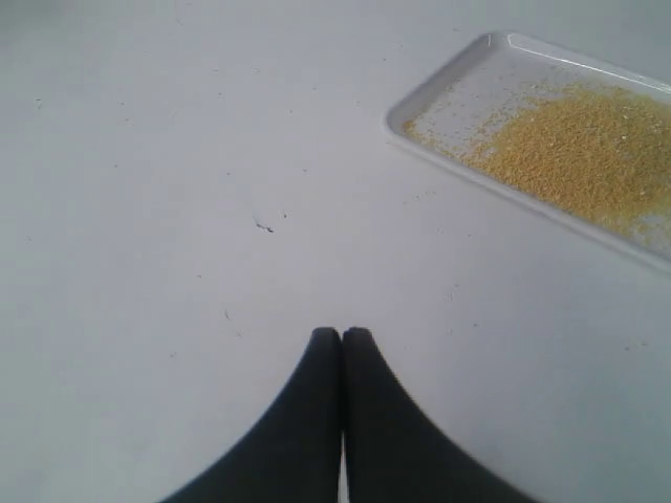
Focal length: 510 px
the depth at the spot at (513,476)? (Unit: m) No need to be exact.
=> 0.23m, roughly.
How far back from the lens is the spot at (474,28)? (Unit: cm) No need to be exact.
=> Estimated at 51cm.
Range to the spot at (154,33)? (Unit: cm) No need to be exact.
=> Looks like 53cm.
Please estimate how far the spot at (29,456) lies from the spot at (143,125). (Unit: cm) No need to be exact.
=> Around 26cm.
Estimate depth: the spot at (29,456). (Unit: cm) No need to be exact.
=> It's about 25cm away.
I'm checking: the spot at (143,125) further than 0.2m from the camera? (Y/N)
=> Y
